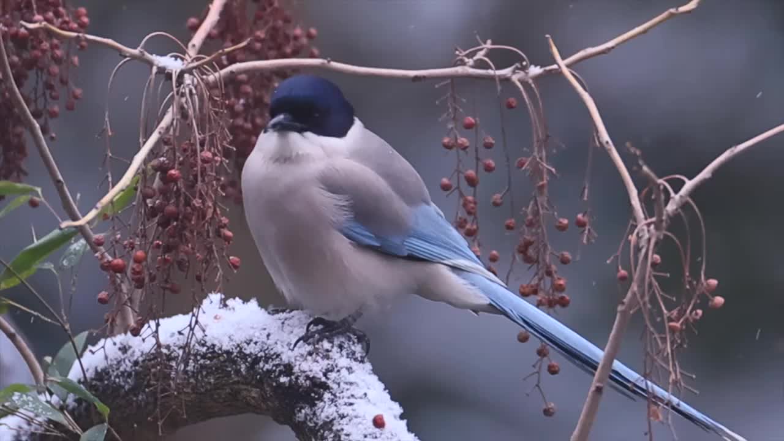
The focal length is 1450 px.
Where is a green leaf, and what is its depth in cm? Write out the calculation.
Position in the image: (81, 393)
Endpoints: (49, 377), (108, 412)
Apparent span = √((108 - 49)² + (412 - 377)²) = 69 px
Physical span ≈ 3.5 cm
Distance from the camera = focal length · physical span / apparent span = 1450 · 3.5 / 69 = 73.6 cm
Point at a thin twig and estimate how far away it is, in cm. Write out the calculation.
Position in the image: (601, 136)
Endpoints: (548, 35), (644, 220)
Apparent span = √((644 - 548)² + (220 - 35)²) = 208 px
Physical span ≈ 9.7 cm
Distance from the camera = focal length · physical span / apparent span = 1450 · 9.7 / 208 = 67.6 cm
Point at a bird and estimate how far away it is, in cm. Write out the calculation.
Position in the image: (378, 234)
Endpoints: (253, 148), (743, 438)
Apparent span = √((743 - 253)² + (438 - 148)²) = 569 px
Physical span ≈ 32.8 cm
Distance from the camera = focal length · physical span / apparent span = 1450 · 32.8 / 569 = 83.6 cm
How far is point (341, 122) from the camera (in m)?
0.850
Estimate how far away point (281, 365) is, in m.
0.770
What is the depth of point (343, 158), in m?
0.846
